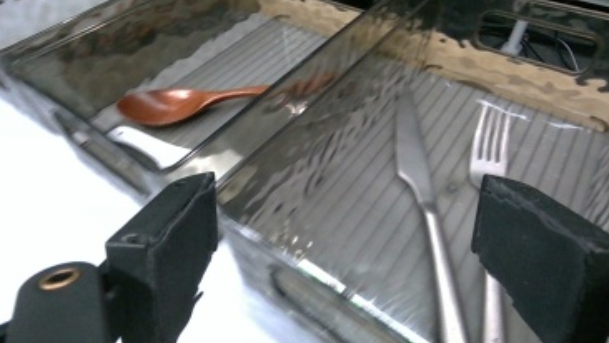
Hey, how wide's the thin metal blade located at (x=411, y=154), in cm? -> Roughly 2 centimeters.
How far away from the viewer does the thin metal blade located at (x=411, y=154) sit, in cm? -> Estimated at 26 centimeters.
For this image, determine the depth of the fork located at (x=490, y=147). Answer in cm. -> The depth is 26 centimeters.
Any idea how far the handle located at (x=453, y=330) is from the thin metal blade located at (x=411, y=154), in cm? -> 12 centimeters or so.
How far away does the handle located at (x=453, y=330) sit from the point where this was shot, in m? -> That's 0.18 meters.
